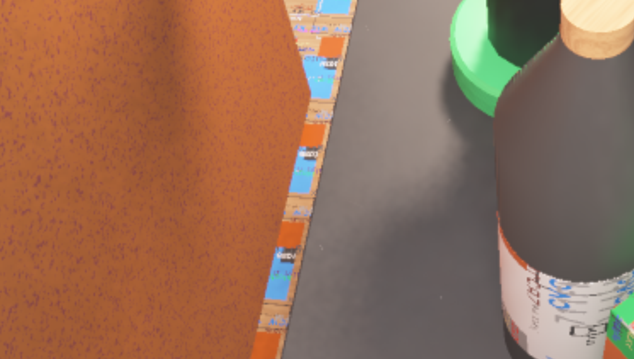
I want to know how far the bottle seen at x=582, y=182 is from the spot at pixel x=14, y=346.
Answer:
0.538 m.
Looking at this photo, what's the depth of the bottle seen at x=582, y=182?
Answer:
0.423 m.
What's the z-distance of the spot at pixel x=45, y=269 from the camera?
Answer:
0.850 m.
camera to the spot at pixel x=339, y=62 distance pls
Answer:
1.664 m.
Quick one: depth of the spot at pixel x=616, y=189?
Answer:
0.422 m.
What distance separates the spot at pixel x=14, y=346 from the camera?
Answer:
0.811 m.
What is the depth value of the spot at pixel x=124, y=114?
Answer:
0.978 m.
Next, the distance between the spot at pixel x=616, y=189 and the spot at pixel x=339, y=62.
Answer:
1.261 m.
